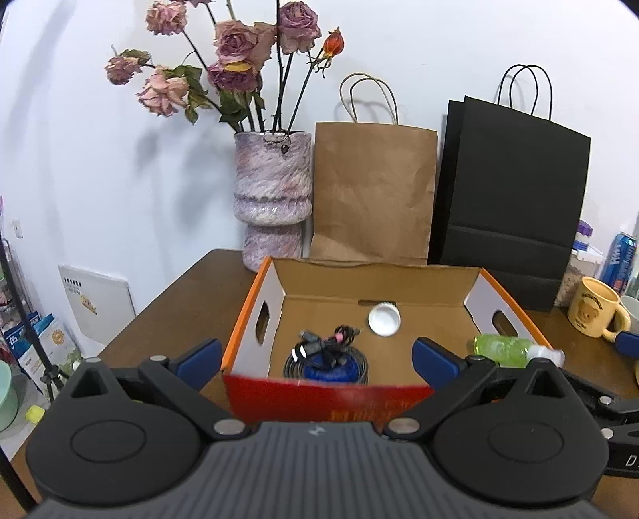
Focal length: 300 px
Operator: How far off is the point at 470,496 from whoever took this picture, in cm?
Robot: About 3.6 cm from the camera.
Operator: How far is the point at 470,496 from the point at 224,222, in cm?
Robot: 64.1 cm or so.
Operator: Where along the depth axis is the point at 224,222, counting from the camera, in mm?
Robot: It's about 618 mm away.
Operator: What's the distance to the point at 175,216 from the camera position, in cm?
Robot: Its depth is about 63.6 cm.
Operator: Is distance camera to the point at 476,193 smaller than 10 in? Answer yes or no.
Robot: no
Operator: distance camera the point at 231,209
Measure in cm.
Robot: Its depth is about 60.1 cm.
